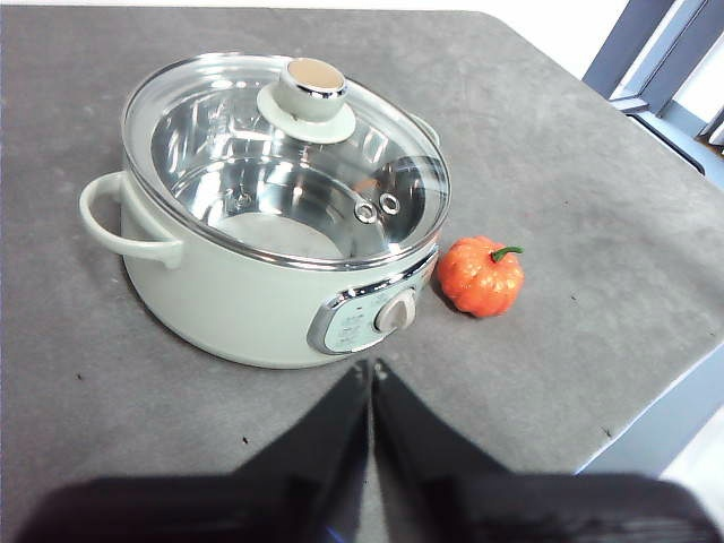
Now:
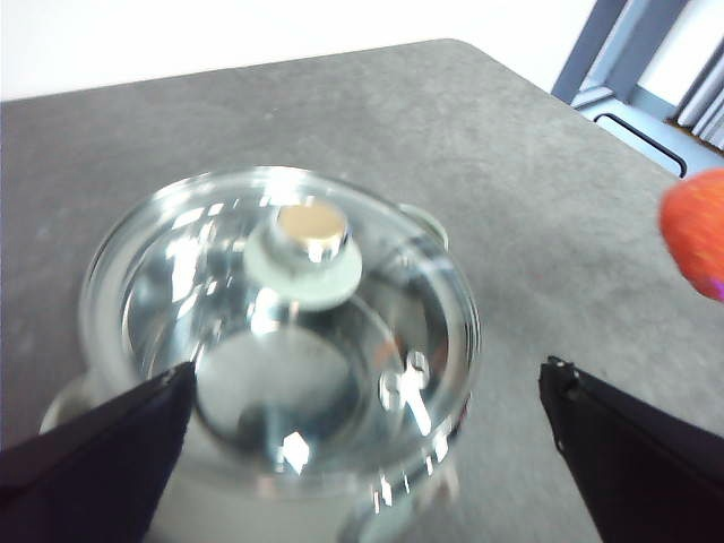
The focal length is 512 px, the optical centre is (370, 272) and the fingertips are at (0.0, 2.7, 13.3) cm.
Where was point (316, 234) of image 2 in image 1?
[319, 84]
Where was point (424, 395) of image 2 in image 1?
[396, 239]
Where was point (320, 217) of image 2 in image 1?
[323, 72]
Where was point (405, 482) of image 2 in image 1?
[370, 287]
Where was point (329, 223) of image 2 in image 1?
[330, 78]
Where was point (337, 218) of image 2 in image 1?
[337, 75]
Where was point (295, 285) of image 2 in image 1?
[297, 125]
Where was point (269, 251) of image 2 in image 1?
[279, 97]
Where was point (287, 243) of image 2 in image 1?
[294, 87]
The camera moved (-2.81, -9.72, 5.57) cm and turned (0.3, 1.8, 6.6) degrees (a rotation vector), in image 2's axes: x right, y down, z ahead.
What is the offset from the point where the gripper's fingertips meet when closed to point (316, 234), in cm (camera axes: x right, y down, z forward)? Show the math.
Same point in image 1: (319, 84)
Lens distortion: small
With the camera's turn undone = (319, 84) rotated by (-0.3, -1.8, -6.6) degrees = (282, 94)
Disparity in y = 94 - 234 = -140 px
Pixels from centre = 94 - 272 = -178 px
Depth = (focal length · move down - pixels from centre · move ahead) / disparity = (512 · (-9.72) - (-178) · 5.57) / (-140) = (-4976.64 - (-991.46)) / (-140) = -3985.18 / (-140) = 28.5 cm
Right of the camera = (x - centre x) · depth / focal length = (316 - 370) · 28.5 / 512 = -3.0 cm
Down from the camera = (y - centre y) · depth / focal length = (234 - 272) · 28.5 / 512 = -2.1 cm
Offset = (right, down, depth) - fingertips = (-3.0, -2.1, 28.5) - (0.0, 2.7, 13.3) = (-3.0, -4.8, 15.2) cm
Is that point where the fingertips would close? no
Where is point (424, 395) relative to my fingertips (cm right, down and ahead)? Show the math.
Same point in image 1: (396, 239)
Lens distortion: small
With the camera's turn undone = (396, 239) rotated by (-0.3, -1.8, -6.6) degrees = (376, 240)
Disparity in y = 240 - 395 = -155 px
Pixels from centre = 240 - 272 = -32 px
Depth = (focal length · move down - pixels from centre · move ahead) / disparity = (512 · (-9.72) - (-32) · 5.57) / (-155) = (-4976.64 - (-178.24)) / (-155) = -4798.4 / (-155) = 31.0 cm
Right of the camera = (x - centre x) · depth / focal length = (424 - 370) · 31.0 / 512 = 3.3 cm
Down from the camera = (y - centre y) · depth / focal length = (395 - 272) · 31.0 / 512 = 7.4 cm
Offset = (right, down, depth) - fingertips = (3.3, 7.4, 31.0) - (0.0, 2.7, 13.3) = (3.3, 4.7, 17.7) cm
Is that point where the fingertips would close? no
